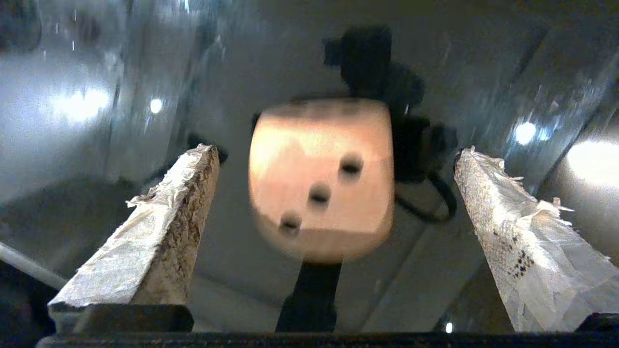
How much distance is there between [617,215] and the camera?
0.467ft

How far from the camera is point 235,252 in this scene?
18.9 centimetres

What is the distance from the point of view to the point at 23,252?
0.684ft

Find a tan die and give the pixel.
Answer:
(321, 178)
